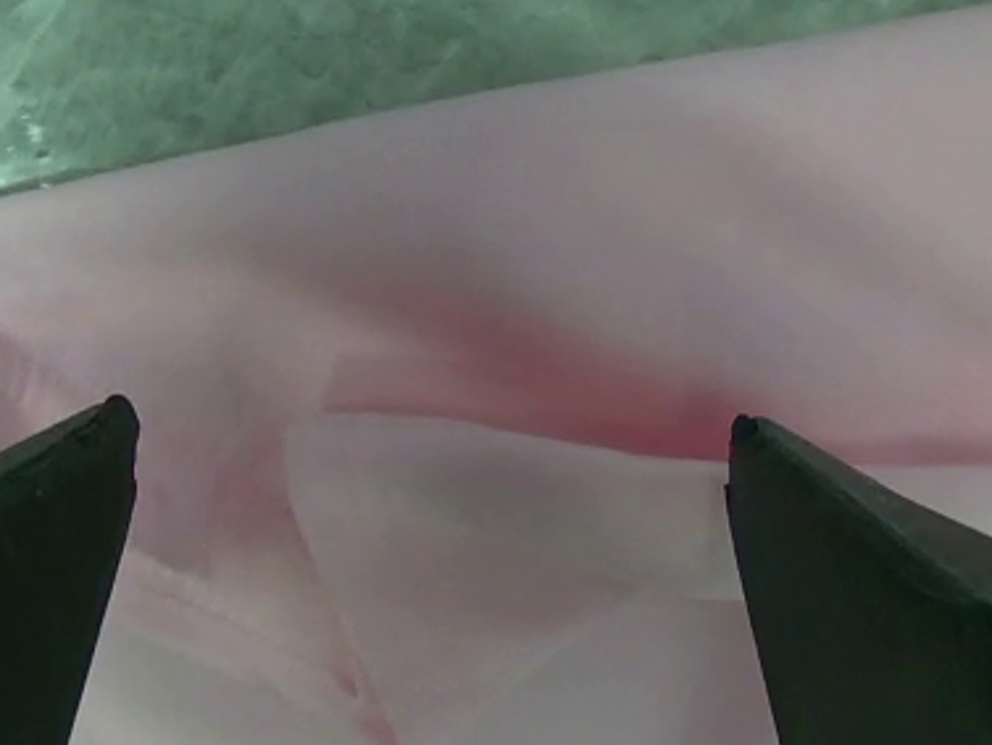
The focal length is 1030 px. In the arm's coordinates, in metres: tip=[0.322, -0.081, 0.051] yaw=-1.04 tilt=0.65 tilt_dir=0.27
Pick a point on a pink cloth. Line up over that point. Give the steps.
Pink cloth: pixel (440, 351)
Going straight down, the gripper lands at: (397, 354)
Gap right in the picture ≈ 0.008 m
Gap up in the picture ≈ 0.000 m
Picture right, in the arm's axes = (cos(yaw), sin(yaw)) = (cos(-1.04), sin(-1.04)) = (0.506, -0.862)
Picture up, in the arm's axes = (-sin(yaw), cos(yaw)) = (0.862, 0.506)
Move = gap right · picture right + gap up · picture up = 0.008 · (0.506, -0.862) + 0.000 · (0.862, 0.506) = (0.004, -0.007) m
New position = tip + move = (0.322, -0.081) + (0.004, -0.007) = (0.326, -0.088) m
Length of the move = √(0.004² + (-0.007)²) = 0.008 m
Lined up to begin with (within 0.02 m)? 0.008 < 0.02, so yes
